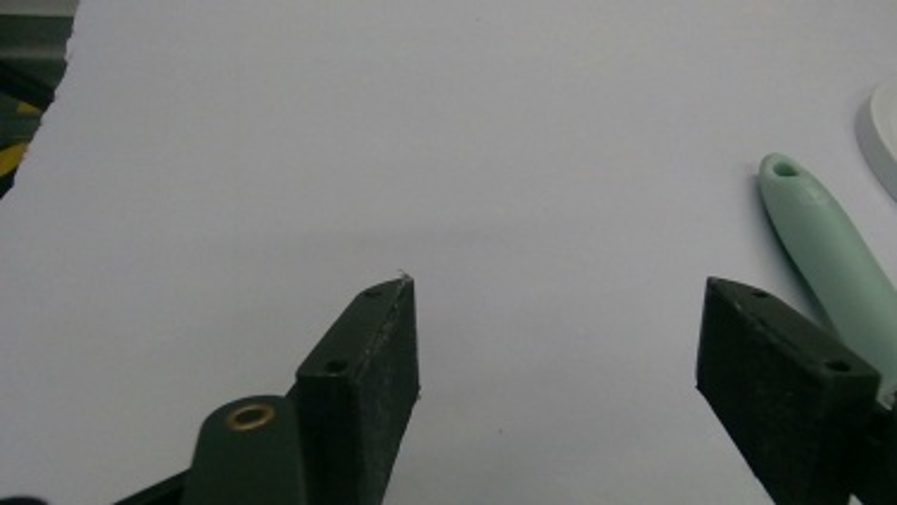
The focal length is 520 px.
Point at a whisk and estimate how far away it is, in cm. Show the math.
Position in the image: (852, 279)
Edge pixels: (816, 301), (877, 259)
Size in the image = √((877 − 816)² + (301 − 259)²) = 74 px
Actual size ≈ 2.5 cm
Distance = focal length × actual size / size in the image = 520 × 2.5 / 74 = 17.6 cm
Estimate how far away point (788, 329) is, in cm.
8.1
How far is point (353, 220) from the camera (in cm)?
19.1
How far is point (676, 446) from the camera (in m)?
0.155
